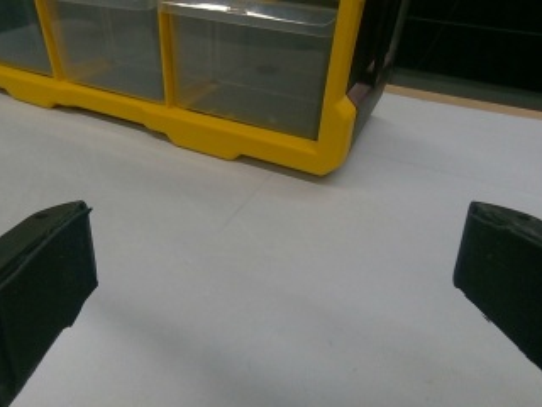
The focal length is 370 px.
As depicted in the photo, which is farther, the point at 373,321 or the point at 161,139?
the point at 161,139

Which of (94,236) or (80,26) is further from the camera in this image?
(80,26)

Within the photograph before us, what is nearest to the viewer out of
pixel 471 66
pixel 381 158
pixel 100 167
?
pixel 100 167

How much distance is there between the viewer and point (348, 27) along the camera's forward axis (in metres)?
0.192

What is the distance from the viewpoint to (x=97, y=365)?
0.446 ft

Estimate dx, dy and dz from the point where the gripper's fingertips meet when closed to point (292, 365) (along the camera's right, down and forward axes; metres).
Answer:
(0.008, 0.056, 0.031)

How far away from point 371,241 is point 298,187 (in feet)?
0.204

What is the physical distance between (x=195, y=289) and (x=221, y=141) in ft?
0.395

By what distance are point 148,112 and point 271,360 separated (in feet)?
0.672

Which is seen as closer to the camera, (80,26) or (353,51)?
(353,51)

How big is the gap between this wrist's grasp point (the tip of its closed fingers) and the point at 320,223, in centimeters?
10.8

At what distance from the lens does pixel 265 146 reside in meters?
0.246

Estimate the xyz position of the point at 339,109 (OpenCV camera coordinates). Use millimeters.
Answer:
(39, -54, 215)

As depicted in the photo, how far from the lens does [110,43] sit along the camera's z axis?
26.3cm

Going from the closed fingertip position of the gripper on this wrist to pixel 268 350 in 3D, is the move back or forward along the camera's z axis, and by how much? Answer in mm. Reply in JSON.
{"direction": "forward", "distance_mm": 35}

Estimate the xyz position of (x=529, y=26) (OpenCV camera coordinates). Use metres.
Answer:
(0.936, -0.645, 1.407)

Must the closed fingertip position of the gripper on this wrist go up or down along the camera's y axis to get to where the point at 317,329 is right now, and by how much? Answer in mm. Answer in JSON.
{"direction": "down", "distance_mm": 47}

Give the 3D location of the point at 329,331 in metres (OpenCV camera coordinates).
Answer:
(0.024, 0.054, 0.158)

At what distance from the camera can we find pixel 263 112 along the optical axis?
0.244 m

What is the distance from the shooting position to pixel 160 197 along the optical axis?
226 mm

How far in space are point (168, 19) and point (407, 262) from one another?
20.6 centimetres

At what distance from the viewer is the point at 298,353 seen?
0.148 meters

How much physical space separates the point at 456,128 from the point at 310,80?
0.615 ft

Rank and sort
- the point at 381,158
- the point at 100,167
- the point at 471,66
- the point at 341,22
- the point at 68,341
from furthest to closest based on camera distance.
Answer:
1. the point at 471,66
2. the point at 381,158
3. the point at 100,167
4. the point at 341,22
5. the point at 68,341

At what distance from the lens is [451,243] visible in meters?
0.210

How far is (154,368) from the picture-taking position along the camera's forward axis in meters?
0.137
